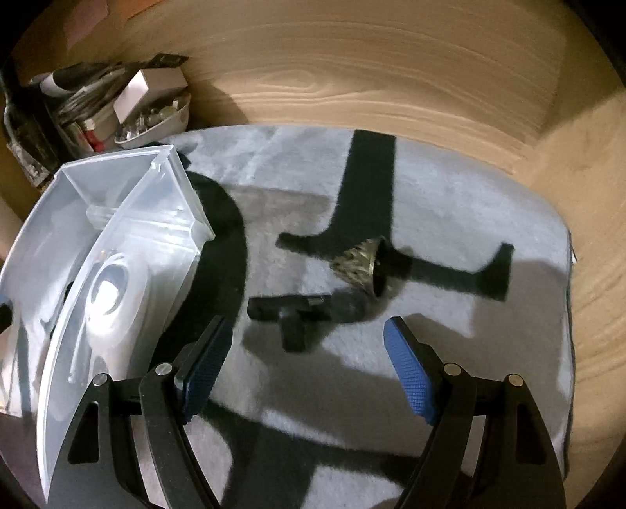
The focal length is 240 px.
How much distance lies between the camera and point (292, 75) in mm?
206

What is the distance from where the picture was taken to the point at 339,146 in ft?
0.66

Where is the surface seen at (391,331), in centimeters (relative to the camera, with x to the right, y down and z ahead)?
(3.9, 3.3, 10.3)

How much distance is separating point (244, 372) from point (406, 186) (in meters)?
0.17

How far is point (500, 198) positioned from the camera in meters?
0.15

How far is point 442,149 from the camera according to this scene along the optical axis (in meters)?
0.19

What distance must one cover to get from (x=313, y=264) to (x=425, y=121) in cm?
20.6

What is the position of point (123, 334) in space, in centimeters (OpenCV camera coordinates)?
(-9.9, 4.0, 9.7)

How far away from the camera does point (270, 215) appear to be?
167 millimetres

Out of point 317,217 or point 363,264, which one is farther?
point 317,217

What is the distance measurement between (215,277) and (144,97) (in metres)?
0.23

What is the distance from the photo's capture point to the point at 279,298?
0.12m

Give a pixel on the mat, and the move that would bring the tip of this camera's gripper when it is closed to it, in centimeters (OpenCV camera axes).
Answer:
(470, 219), offset (12.6, -6.7, 2.7)

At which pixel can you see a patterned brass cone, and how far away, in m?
(358,262), 0.120 m

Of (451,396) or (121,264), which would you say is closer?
(451,396)

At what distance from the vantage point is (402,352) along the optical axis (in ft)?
0.29

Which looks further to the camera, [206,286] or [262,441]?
[206,286]

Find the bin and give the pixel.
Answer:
[129,251]

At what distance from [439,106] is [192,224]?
0.26m

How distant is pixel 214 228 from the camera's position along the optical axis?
0.542 feet
